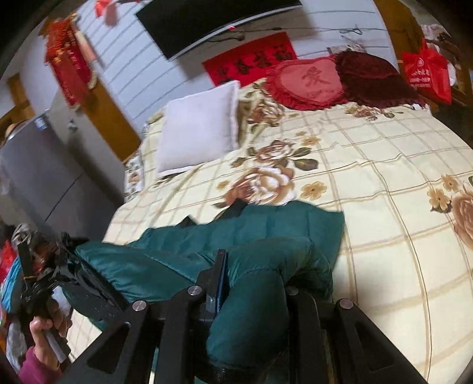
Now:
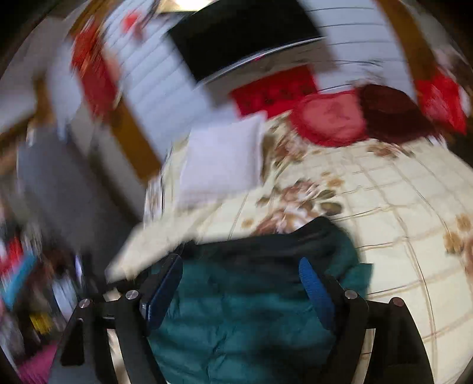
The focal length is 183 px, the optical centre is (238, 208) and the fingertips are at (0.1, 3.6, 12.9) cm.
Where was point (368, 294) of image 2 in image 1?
[344, 248]
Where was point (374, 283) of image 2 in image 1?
[351, 236]
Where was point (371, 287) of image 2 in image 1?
[347, 240]
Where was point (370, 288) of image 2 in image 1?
[346, 241]
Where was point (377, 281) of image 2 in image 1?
[354, 234]
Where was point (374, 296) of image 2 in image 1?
[352, 251]
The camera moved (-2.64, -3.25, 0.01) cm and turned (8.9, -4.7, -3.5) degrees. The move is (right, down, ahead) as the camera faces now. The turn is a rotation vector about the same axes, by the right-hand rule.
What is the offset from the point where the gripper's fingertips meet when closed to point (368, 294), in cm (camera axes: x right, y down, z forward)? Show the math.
Same point in image 1: (344, 248)
Lens distortion: too large to triangulate
Depth by eye: about 21.5 cm
Right of the camera: about 21.2 cm
Down from the camera: about 14.0 cm
Offset = (right, down, depth) - fingertips = (21.2, 14.0, 21.5) - (0.1, 3.6, 12.9) = (21.1, 10.4, 8.6) cm
Between the fingers? no
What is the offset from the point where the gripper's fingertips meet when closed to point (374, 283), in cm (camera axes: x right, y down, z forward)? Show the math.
Same point in image 1: (351, 236)
Lens distortion: too large to triangulate
Depth by eye: about 22.2 cm
Right of the camera: about 22.8 cm
Down from the camera: about 12.6 cm
Offset = (right, down, depth) - fingertips = (22.8, 12.6, 22.2) - (0.1, 3.6, 12.9) = (22.7, 9.0, 9.3) cm
Between the fingers? no
